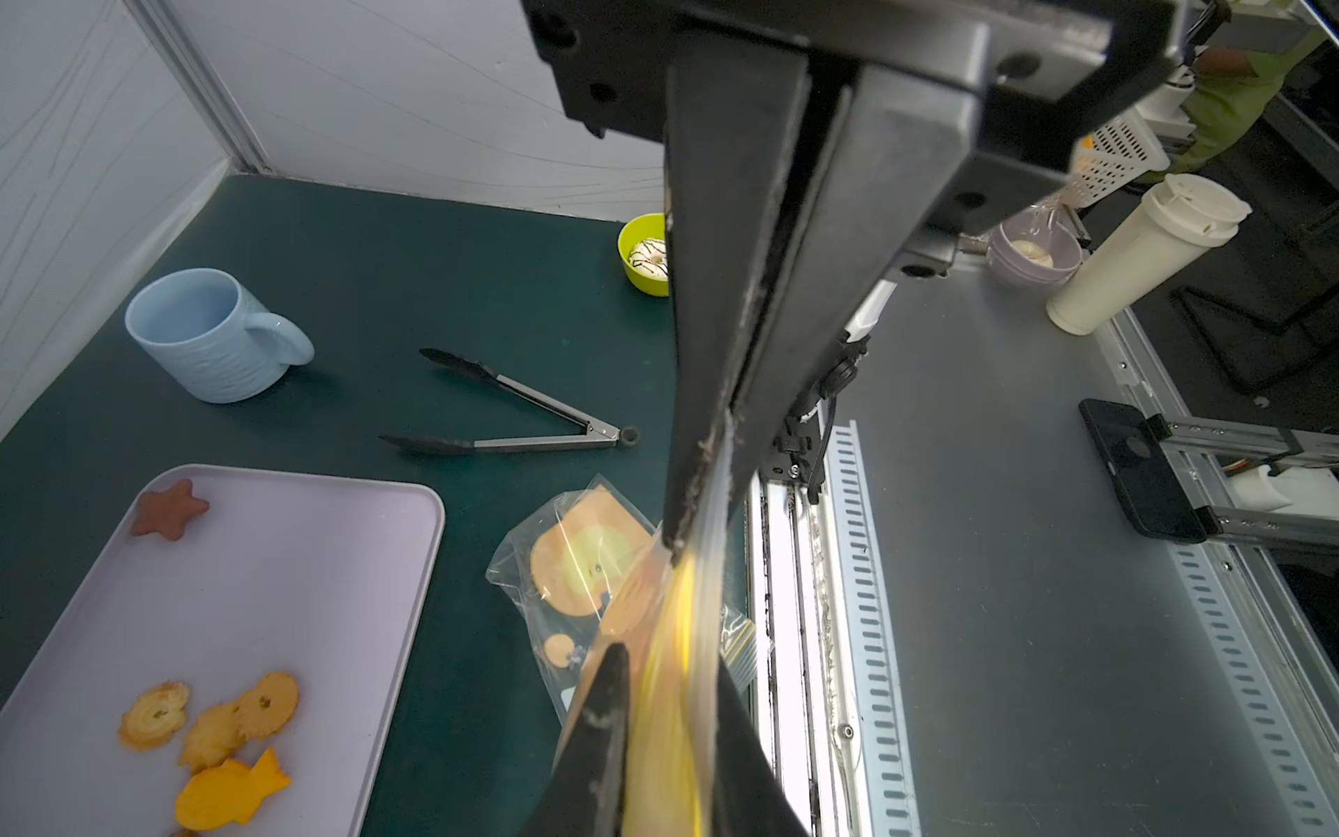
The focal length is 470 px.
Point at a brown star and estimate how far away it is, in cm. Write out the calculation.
Pixel: (167, 509)
Edges: (144, 491), (185, 531)
Apparent size = sqrt((185 - 144)^2 + (531 - 491)^2) = 57 px
True size ≈ 5.0 cm
Distance = focal length * true size / apparent size = 470 * 5.0 / 57 = 41.2 cm
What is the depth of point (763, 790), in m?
0.061
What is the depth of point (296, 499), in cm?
43.8
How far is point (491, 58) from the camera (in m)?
0.558
